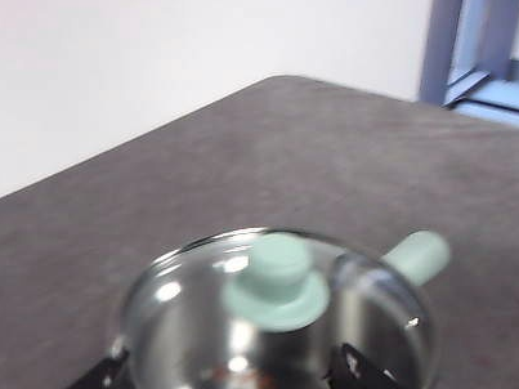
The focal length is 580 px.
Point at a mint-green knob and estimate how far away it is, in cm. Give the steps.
Pixel: (278, 294)
Endpoints: (257, 325), (308, 248)
Span in pixels = sqrt((308 - 257)^2 + (325 - 248)^2) = 92 px
True span ≈ 4.3 cm
Distance from the camera = focal length * true span / span in pixels = 580 * 4.3 / 92 = 27.1 cm
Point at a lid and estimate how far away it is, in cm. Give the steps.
Pixel: (236, 317)
Endpoints: (130, 351), (435, 351)
Span in pixels = 435 - 130 = 305 px
True span ≈ 14.5 cm
Distance from the camera = focal length * true span / span in pixels = 580 * 14.5 / 305 = 27.6 cm
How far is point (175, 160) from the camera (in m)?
0.76
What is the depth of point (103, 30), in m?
0.72
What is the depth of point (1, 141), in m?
0.67
